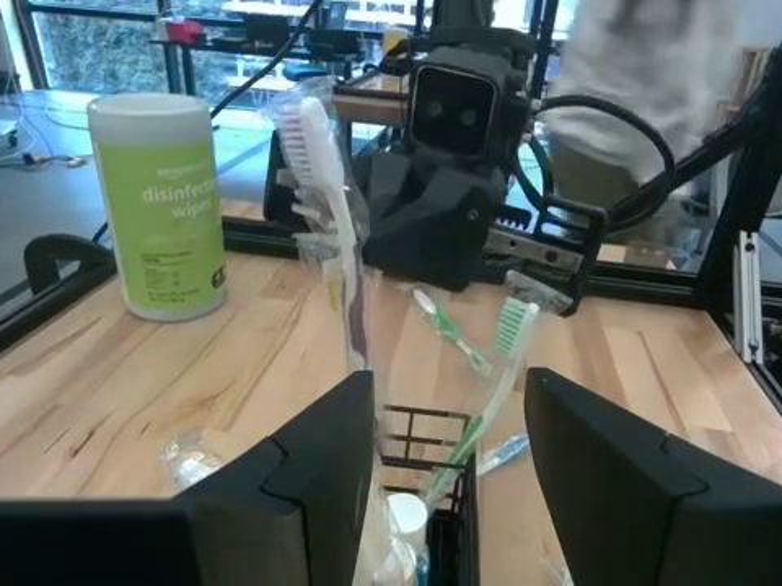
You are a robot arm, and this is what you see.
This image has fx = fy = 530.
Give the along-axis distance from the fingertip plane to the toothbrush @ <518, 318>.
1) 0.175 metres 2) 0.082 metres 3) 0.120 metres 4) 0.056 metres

3) 0.120 metres

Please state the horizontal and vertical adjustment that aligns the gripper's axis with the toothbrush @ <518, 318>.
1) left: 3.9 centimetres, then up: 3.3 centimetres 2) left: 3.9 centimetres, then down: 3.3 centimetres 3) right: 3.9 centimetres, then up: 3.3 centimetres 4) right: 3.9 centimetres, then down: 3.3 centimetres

4) right: 3.9 centimetres, then down: 3.3 centimetres

